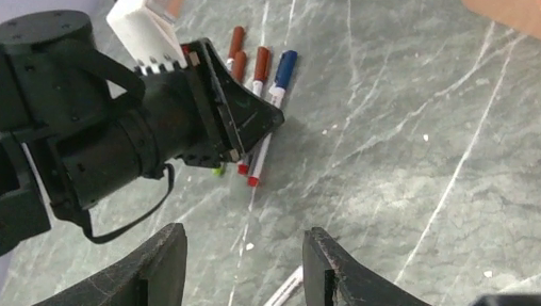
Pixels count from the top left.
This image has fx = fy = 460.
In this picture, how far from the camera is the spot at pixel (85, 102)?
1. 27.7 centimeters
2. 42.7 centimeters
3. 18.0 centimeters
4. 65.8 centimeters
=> 1. 27.7 centimeters
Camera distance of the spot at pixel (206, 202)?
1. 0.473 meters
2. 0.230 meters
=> 1. 0.473 meters
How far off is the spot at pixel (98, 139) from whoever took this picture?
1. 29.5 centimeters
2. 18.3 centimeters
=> 1. 29.5 centimeters
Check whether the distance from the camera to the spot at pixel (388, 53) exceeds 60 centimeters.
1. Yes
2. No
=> 2. No
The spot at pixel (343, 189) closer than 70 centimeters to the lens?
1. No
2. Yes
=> 2. Yes
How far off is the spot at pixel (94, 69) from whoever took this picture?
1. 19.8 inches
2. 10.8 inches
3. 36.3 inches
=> 2. 10.8 inches
